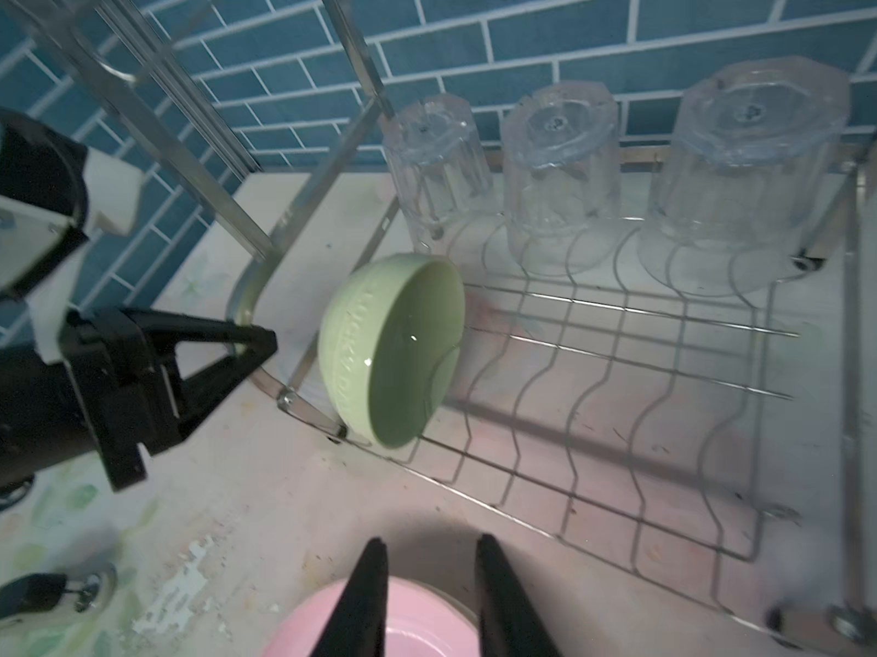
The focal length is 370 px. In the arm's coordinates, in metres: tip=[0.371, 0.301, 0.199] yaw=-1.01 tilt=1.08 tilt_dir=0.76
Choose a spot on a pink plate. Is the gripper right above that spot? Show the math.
Pink plate: pixel (432, 626)
Going straight down, the gripper lands at: (521, 583)
Gap right in the picture: about -0.049 m
Gap up in the picture: about -0.020 m
Picture right, in the arm's axes = (cos(yaw), sin(yaw)) = (cos(-1.01), sin(-1.01)) = (0.532, -0.847)
Picture up, in the arm's axes = (-sin(yaw), cos(yaw)) = (0.847, 0.532)
Move = gap right * picture right + gap up * picture up = -0.049 * (0.532, -0.847) + (-0.020) * (0.847, 0.532) = (-0.043, 0.031) m
New position = tip + move = (0.371, 0.301) + (-0.043, 0.031) = (0.328, 0.332) m
Length of the move = sqrt((-0.043)^2 + 0.031^2) = 0.053 m
Lined up (within 0.02 m)? 0.053 >= 0.02, so no
